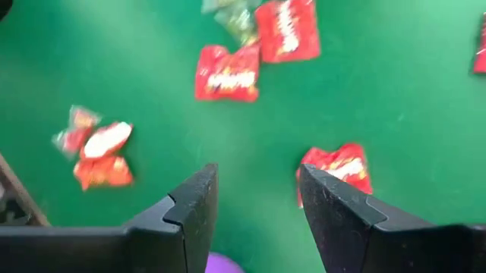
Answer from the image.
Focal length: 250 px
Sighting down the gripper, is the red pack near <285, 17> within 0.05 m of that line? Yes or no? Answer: No.
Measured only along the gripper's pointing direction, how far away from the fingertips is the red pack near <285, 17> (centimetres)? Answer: About 24.3 cm.
